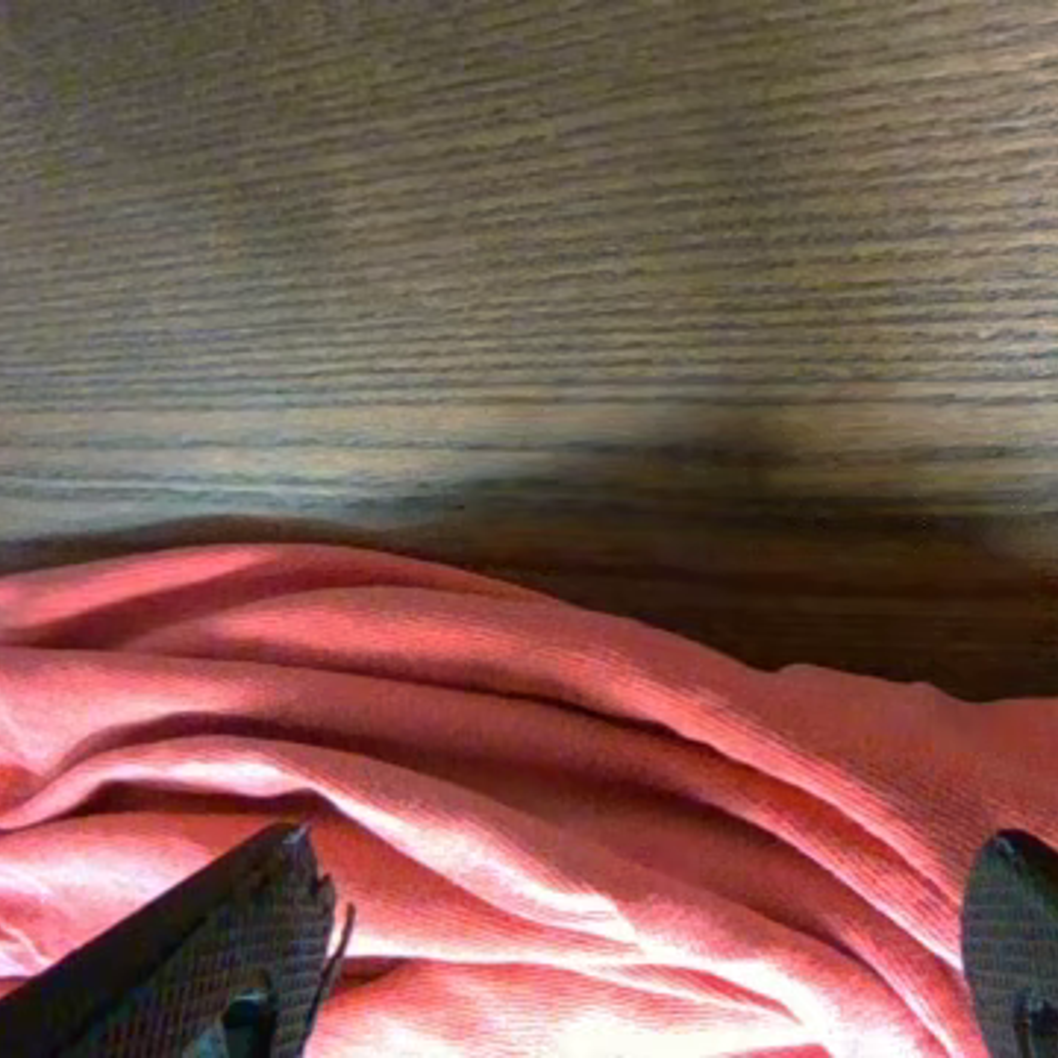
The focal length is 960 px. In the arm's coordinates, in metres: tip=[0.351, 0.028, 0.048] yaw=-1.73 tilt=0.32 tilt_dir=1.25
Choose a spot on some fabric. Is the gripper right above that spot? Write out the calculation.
Fabric: at (648, 836)
Where the gripper would land: (725, 702)
Gap right in the image ≈ -0.010 m
Gap up in the image ≈ -0.022 m
Image right, in the arm's axes = (cos(yaw), sin(yaw)) = (cos(-1.73), sin(-1.73)) = (-0.159, -0.987)
Image up, in the arm's axes = (-sin(yaw), cos(yaw)) = (0.987, -0.159)
Move = gap right · image right + gap up · image up = -0.010 · (-0.159, -0.987) + (-0.022) · (0.987, -0.159) = (-0.020, 0.013) m
Goal = tip + move = (0.351, 0.028) + (-0.020, 0.013) = (0.331, 0.041) m
Distance to move = √((-0.020)² + 0.013²) = 0.024 m
Lined up (within 0.02 m)? 0.024 ≥ 0.02, so no
